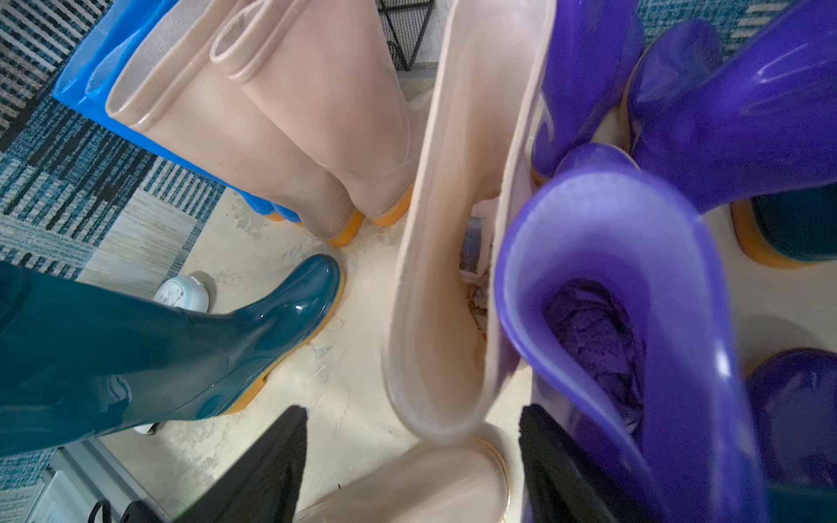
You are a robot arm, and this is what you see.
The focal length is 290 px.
Operator: If a tracker's offset is estimated x minus true x (rightward positive), and it put the estimate on the tall dark teal rain boot @ <111, 362> when the truth was the beige boot @ <303, 53>, is the offset negative or positive? Return JSON.
Robot: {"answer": "negative"}
Operator: If the gripper is at the image centre, which way, left or right, must it move in the image to get away from the tall dark teal rain boot @ <111, 362>? Return JSON.
Robot: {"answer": "right"}
Operator: If you crop this photo a little at a time from the top edge, which of the beige boot @ <303, 53> or the tall dark teal rain boot @ <111, 362> gets cut off first? Return JSON.
Robot: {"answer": "the beige boot"}
